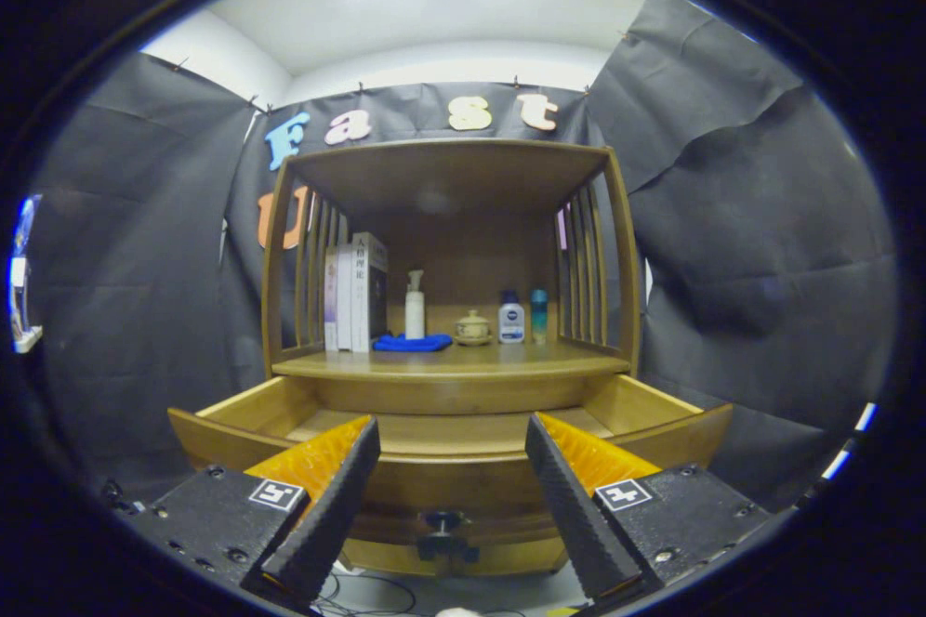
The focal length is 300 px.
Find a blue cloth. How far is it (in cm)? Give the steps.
Pixel: (435, 342)
Endpoints: (376, 342), (451, 342)
Apparent span = 451 - 376 = 75 px
True span ≈ 16.0 cm
Depth = focal length · true span / apparent span = 300 · 16.0 / 75 = 64.0 cm
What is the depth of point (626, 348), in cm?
38.7
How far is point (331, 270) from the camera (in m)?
0.586
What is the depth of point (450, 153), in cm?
43.1
